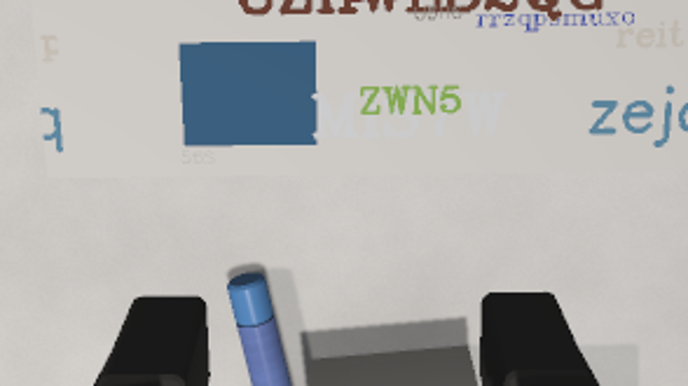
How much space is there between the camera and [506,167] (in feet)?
1.072

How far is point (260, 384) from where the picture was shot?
33.6 centimetres

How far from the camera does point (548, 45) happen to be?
31.6 centimetres

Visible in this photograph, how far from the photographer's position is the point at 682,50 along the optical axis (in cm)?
31.6

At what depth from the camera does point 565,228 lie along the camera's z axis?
33.3 cm

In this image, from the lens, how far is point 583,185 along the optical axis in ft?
1.078

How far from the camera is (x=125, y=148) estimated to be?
325 millimetres
